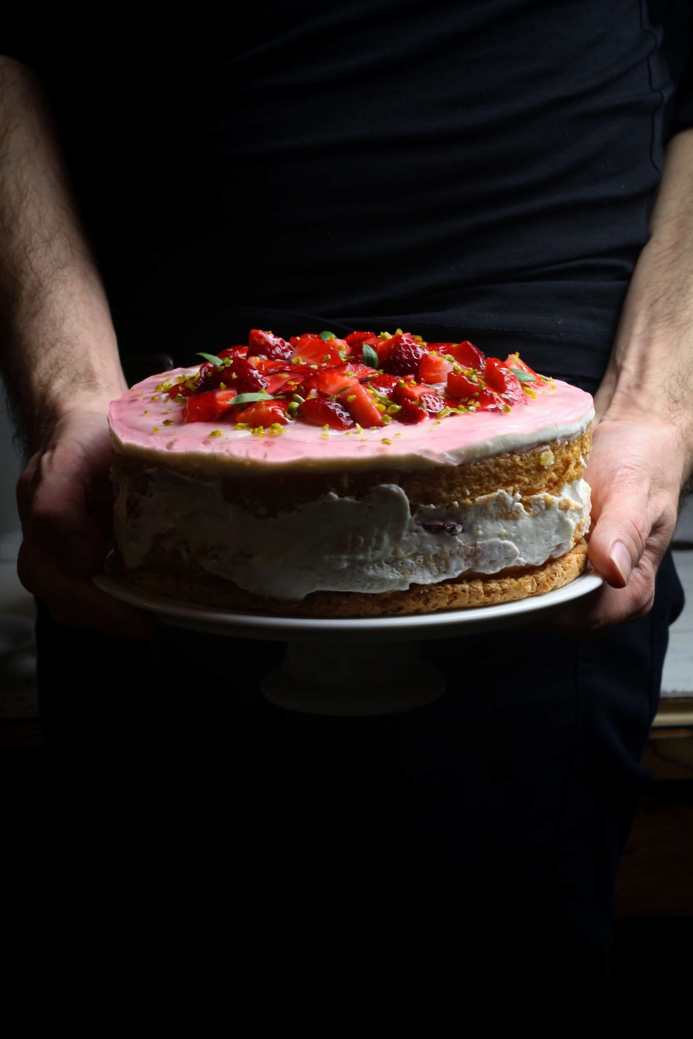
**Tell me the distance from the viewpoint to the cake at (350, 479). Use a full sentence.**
The distance from the camera to the cake at (350, 479) is 72.5 centimeters.

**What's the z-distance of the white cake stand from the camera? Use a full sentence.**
Along the camera's viewing axis, the white cake stand is 80.7 centimeters out.

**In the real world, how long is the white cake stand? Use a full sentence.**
From one end to the other, the white cake stand is roughly 28.6 centimeters.

